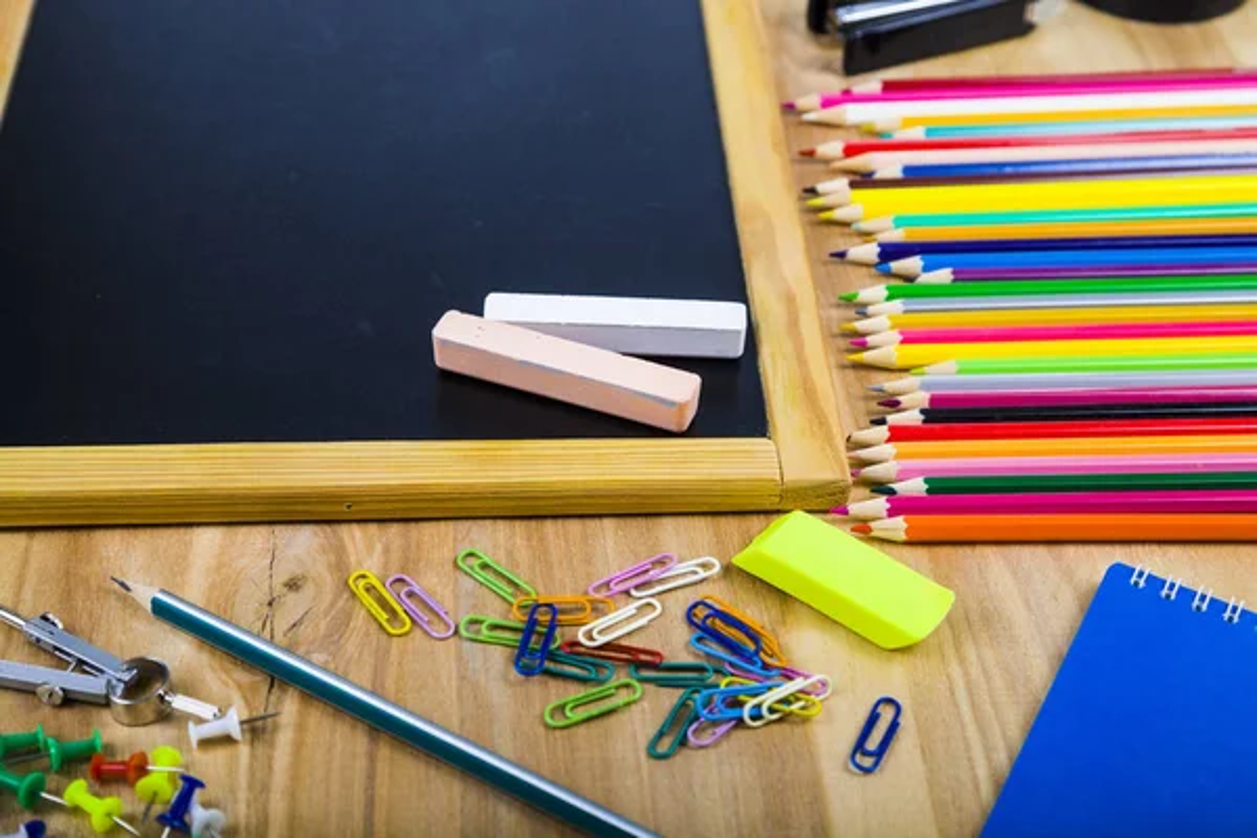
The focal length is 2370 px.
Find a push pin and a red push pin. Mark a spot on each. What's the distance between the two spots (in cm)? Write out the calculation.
Push pin: at (223, 728), depth ≈ 55.6 cm
Red push pin: at (122, 767), depth ≈ 54.5 cm
Gap across the image ≈ 2.3 cm
Depth gap = 55.6 − 54.5 = 1.1 cm
Straight-line distance = √(gap across the image² + depth gap²) = √(2.3² + 1.1²) = 2.5 cm
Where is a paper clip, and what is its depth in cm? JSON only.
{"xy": [614, 652], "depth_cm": 57.7}
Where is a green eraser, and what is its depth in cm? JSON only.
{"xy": [847, 581], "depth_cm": 58.9}
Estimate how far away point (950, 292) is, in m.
0.659
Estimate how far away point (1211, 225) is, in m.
0.689
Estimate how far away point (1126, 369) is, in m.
0.638
